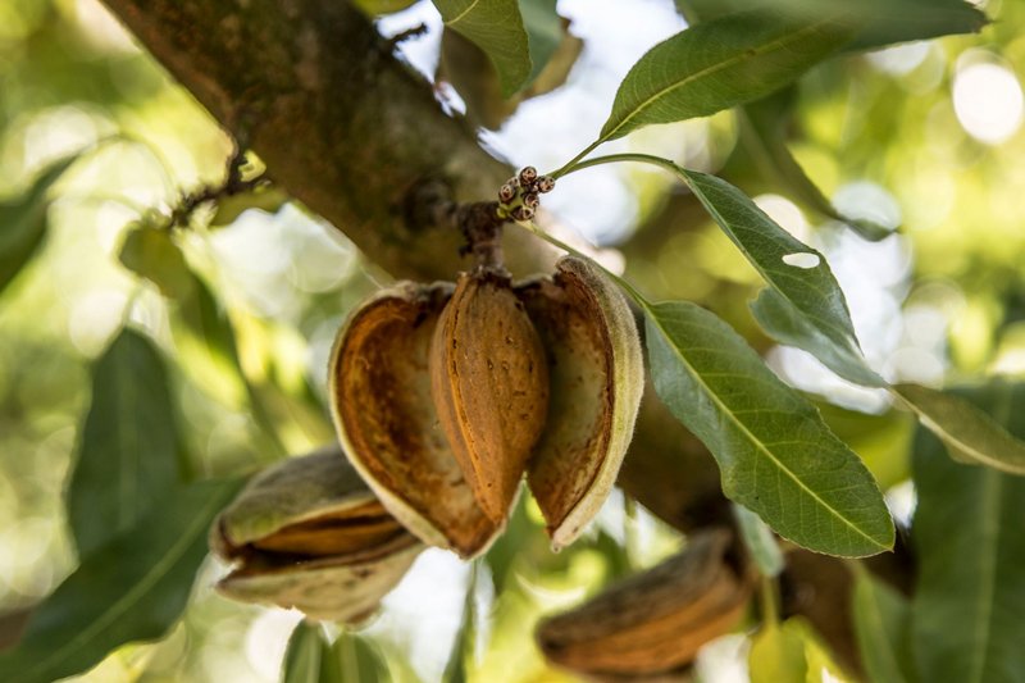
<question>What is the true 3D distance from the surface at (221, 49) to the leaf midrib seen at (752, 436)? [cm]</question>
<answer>10.1 cm</answer>
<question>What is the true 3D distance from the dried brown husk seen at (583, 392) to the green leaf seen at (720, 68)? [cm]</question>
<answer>4.9 cm</answer>
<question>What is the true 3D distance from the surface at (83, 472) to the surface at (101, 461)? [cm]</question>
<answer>0.4 cm</answer>
